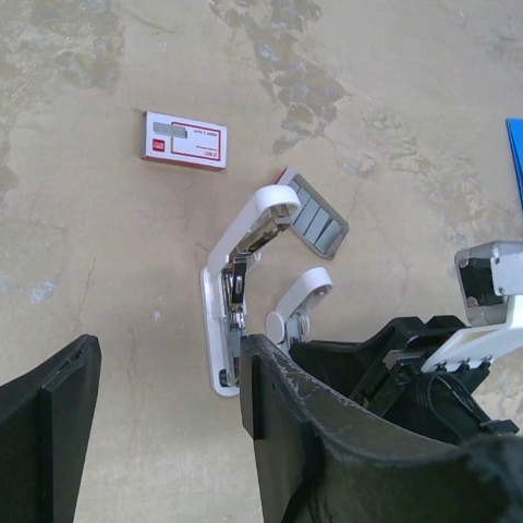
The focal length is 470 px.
How far ahead of the fingertips is the closed red-and-white box at <185, 141>, measured along the gripper's pointing direction? [cm] Answer in a sentence.
That'd be 24.3 centimeters.
Is the closest approach of the TCP's axis to the closed red-and-white box at <185, 141> within 5 centimeters?
no
